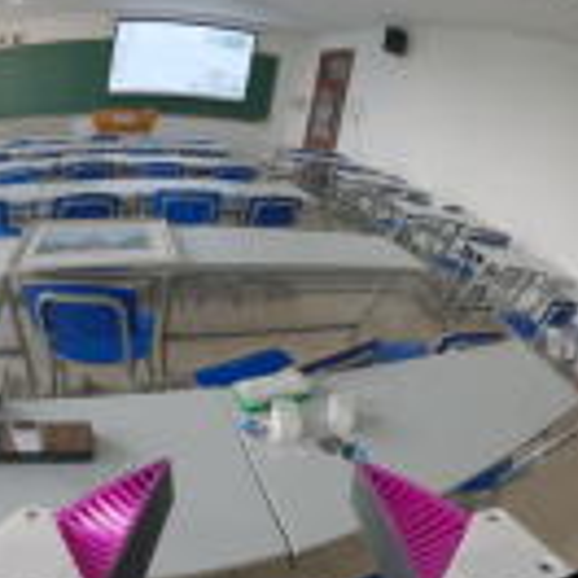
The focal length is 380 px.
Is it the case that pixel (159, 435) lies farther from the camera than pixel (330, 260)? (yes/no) No.
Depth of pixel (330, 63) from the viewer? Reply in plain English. The distance from the camera to pixel (330, 63) comes out to 6.1 m.
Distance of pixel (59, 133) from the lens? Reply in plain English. From where the picture was taken, pixel (59, 133) is about 5.3 m away.
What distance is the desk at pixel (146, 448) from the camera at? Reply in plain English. From the viewpoint of this photo, the desk at pixel (146, 448) is 0.6 m away.
